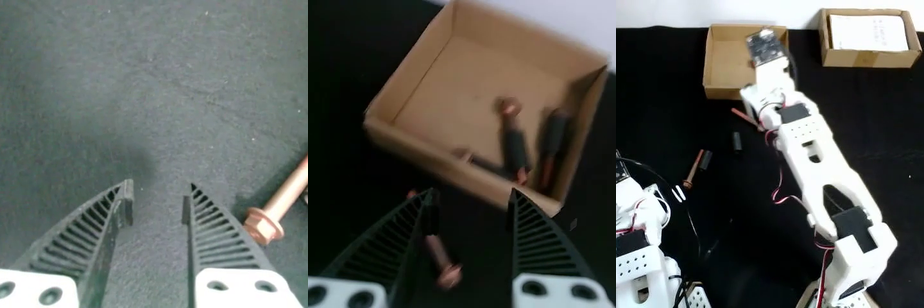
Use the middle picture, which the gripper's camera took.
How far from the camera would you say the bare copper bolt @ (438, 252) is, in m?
~0.211 m
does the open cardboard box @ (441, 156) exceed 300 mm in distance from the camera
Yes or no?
no
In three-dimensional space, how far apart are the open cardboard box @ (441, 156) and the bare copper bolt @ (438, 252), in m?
~0.071 m
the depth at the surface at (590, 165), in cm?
~25.2 cm
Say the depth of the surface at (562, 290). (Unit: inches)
~2.9 in
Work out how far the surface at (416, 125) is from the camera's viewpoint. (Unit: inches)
~10.0 in
